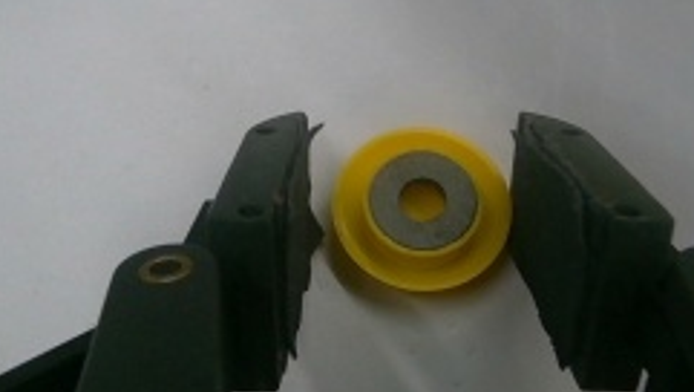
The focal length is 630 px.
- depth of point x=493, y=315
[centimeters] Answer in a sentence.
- Seen from the camera, point x=493, y=315 lies at a depth of 10.1 cm.
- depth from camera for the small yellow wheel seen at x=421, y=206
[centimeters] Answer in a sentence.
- The camera sees the small yellow wheel seen at x=421, y=206 at a depth of 10.5 cm.
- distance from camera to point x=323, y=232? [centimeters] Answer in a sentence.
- Seen from the camera, point x=323, y=232 lies at a depth of 10.7 cm.
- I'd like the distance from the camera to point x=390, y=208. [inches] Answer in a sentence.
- In this image, the depth of point x=390, y=208 is roughly 4.0 in.
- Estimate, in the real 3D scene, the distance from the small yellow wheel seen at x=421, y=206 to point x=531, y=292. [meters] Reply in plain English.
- Straight-line distance, the small yellow wheel seen at x=421, y=206 to point x=531, y=292: 0.022 m.
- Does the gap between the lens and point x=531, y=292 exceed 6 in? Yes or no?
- No.
